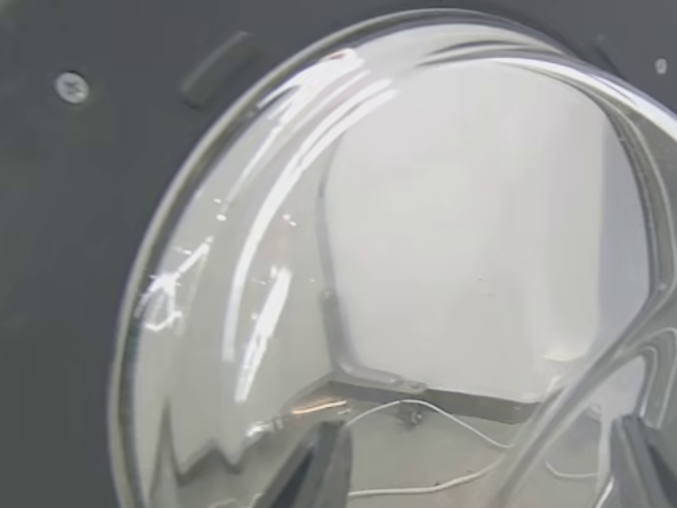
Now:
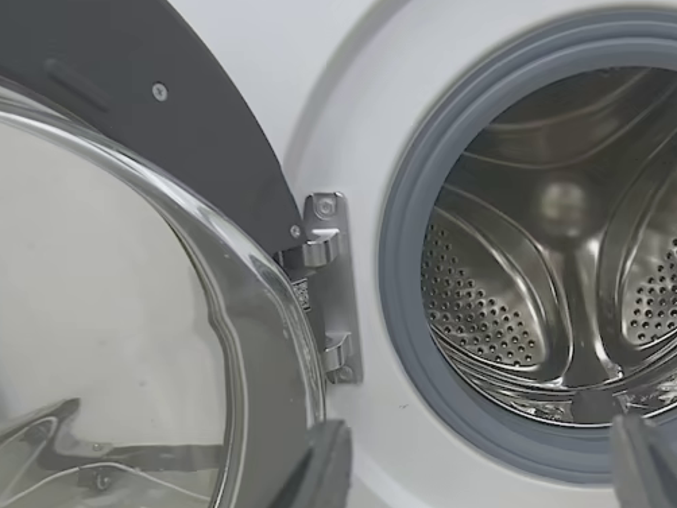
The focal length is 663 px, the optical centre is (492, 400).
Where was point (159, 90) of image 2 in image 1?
[661, 64]
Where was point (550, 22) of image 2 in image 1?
out of view
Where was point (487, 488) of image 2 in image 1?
out of view
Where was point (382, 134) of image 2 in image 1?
out of view
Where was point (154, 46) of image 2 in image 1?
[666, 23]
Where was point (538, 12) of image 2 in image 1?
out of view
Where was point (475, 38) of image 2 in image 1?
out of view
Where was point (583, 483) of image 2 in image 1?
out of view
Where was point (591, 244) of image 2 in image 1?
out of view
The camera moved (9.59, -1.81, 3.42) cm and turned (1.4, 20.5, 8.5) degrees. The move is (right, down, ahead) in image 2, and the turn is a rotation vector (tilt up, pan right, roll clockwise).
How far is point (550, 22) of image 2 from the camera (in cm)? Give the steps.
In image 1: out of view, so can't triangulate
Depth by eye ~ 41.3 cm
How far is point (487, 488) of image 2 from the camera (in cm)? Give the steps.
In image 1: out of view, so can't triangulate
Depth by eye ~ 55.5 cm
